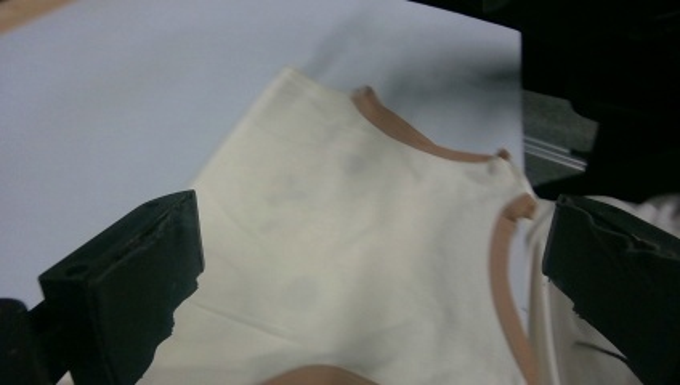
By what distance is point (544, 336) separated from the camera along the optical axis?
233 millimetres

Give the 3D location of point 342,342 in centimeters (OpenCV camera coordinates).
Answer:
(0.1, 8.0, 18.6)

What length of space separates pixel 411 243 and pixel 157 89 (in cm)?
25.2

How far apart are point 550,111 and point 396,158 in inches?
56.62

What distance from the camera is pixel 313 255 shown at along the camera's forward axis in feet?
0.71

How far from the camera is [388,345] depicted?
0.616ft

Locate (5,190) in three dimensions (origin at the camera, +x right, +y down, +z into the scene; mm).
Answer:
(-217, -2, 224)

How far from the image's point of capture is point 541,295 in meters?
0.26

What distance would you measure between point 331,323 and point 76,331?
5.89 inches

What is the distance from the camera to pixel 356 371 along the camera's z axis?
0.584 feet

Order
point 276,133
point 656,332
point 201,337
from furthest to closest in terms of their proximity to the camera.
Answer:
point 276,133
point 201,337
point 656,332

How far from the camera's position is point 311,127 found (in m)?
0.29

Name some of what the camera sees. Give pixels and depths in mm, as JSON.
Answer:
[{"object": "garment", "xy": [345, 241], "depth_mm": 226}]

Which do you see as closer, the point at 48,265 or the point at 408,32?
the point at 48,265

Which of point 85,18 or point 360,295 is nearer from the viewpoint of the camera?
point 360,295

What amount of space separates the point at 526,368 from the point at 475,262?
0.06 m

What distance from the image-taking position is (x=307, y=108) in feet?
1.01

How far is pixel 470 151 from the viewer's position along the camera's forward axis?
0.972ft
